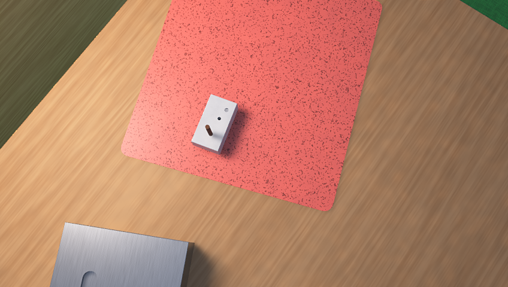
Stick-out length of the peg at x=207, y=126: 4.2 cm
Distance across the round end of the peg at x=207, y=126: 0.6 cm
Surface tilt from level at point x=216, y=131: 0 degrees
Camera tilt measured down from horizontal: 78 degrees
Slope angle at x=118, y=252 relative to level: 0 degrees
